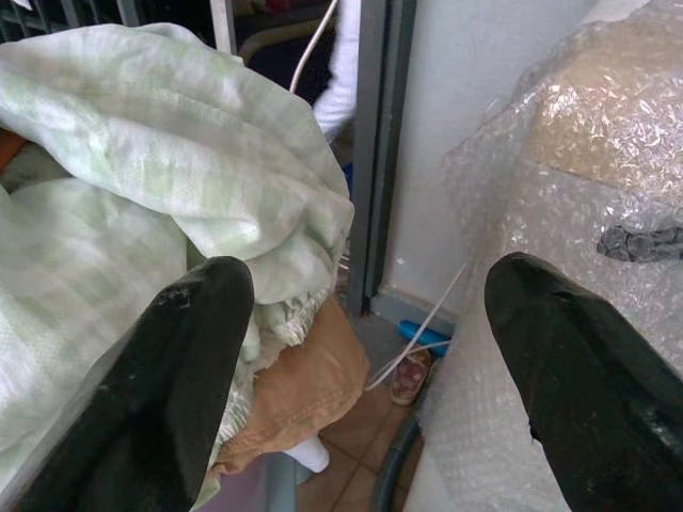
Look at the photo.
Compute the depth of the surface at [233, 219] in camera coordinates. A rough figure will do. Reply in plain English. The camera is separated from the surface at [233, 219] by 168 millimetres.
What distance separates the surface at [77, 129] from the camera? A rough figure will do. Reply in plain English. The distance between the camera and the surface at [77, 129] comes out to 145 millimetres.
the depth at the surface at [524, 93]? A rough figure will do. Reply in plain English. The surface at [524, 93] lies at roughly 234 millimetres from the camera.
Which is closer to where the photo was taken from, the surface at [399, 232] or the surface at [292, 479]? Reply in plain English. For the surface at [399, 232] versus the surface at [292, 479], closer to the camera is the surface at [292, 479].
Give the depth of the surface at [102, 290] relative to the camera. A rough figure will do. Reply in plain English. The surface at [102, 290] lies at roughly 156 millimetres from the camera.
I'd like to know the distance between the surface at [77, 129] and the surface at [399, 232]. A rough figure will do. Reply in plain English. The vector from the surface at [77, 129] to the surface at [399, 232] has a length of 840 millimetres.
So how far away from us is the surface at [239, 38] in this picture? A rough figure will do. Reply in plain English. The depth of the surface at [239, 38] is 1072 millimetres.
